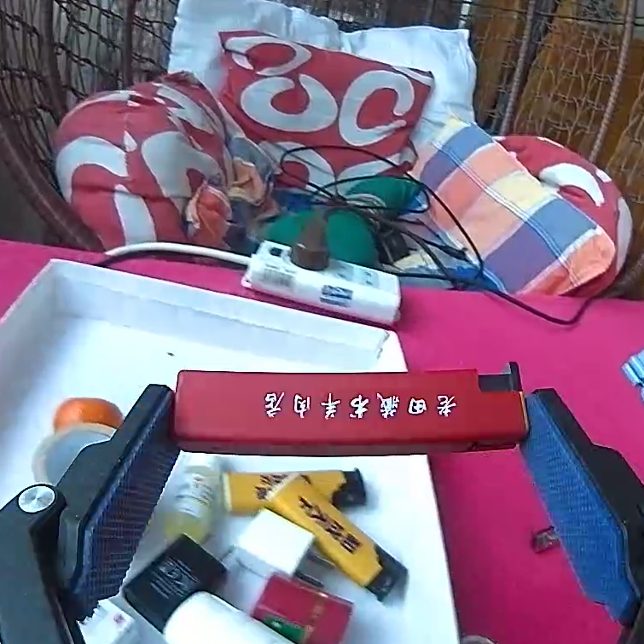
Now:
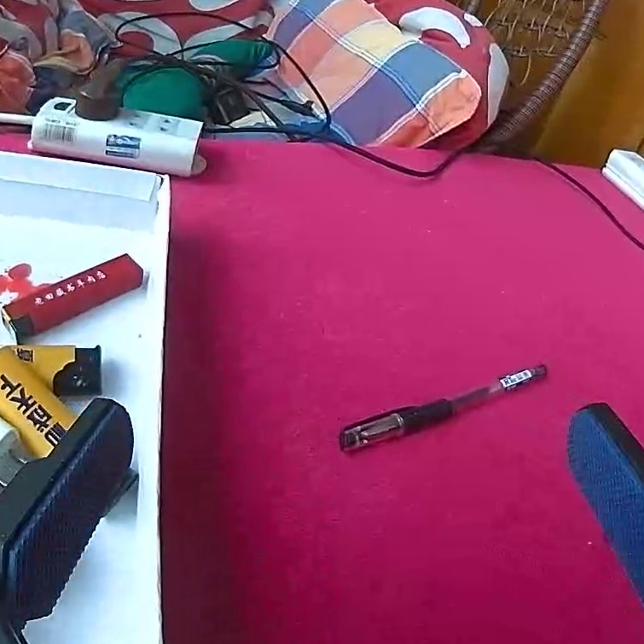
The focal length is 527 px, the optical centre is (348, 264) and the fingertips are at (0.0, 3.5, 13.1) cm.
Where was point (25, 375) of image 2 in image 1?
[317, 497]
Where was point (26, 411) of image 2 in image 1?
[324, 525]
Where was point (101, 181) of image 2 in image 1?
[328, 330]
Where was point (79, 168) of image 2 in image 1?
[305, 316]
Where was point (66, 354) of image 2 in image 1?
[337, 477]
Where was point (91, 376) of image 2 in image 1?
[358, 493]
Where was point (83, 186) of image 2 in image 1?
[313, 333]
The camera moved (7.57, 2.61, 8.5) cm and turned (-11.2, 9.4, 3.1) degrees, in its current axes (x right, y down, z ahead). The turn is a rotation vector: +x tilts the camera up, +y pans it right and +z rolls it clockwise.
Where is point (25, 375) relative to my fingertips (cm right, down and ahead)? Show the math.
Match in image 1: (317, 497)
Lens distortion: too large to triangulate
Estimated depth ~ 17.9 cm
Right of the camera ~ -13.0 cm
Down from the camera ~ 4.5 cm
From the fingertips = (right, down, depth) - fingertips = (-13.0, 4.5, 17.9) - (0.0, 3.5, 13.1) = (-13.0, 1.0, 4.8) cm
Between the fingers? no
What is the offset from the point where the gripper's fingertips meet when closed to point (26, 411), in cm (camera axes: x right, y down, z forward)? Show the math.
Match in image 1: (324, 525)
Lens distortion: too large to triangulate
Estimated depth ~ 17.0 cm
Right of the camera ~ -12.4 cm
Down from the camera ~ 5.7 cm
From the fingertips = (right, down, depth) - fingertips = (-12.4, 5.7, 17.0) - (0.0, 3.5, 13.1) = (-12.4, 2.2, 3.9) cm
Between the fingers? no
